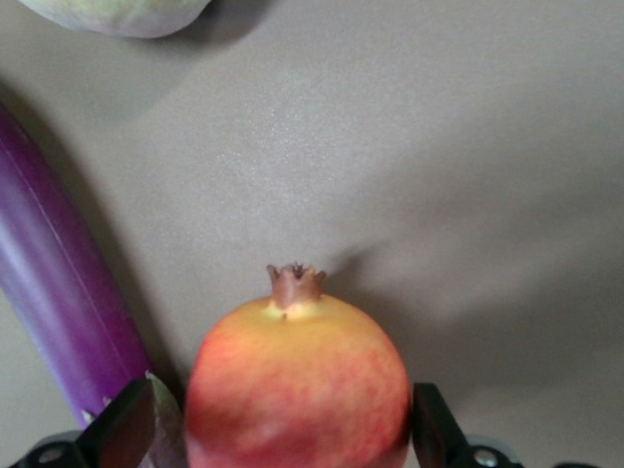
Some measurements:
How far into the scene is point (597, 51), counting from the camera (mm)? Point (597, 51) sits about 147 millimeters away.
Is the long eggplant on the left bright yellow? No, it's purple.
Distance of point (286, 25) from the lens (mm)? Close to 172 millimeters.
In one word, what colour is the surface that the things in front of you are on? Gray
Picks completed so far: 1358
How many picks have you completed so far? I have completed 1358 picks so far.
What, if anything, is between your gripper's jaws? A red and yellow pomegranate is between my gripper's jaws.
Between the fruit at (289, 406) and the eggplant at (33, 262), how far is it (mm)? Just about 123 millimeters.
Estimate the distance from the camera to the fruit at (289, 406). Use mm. The depth is 123 millimeters.
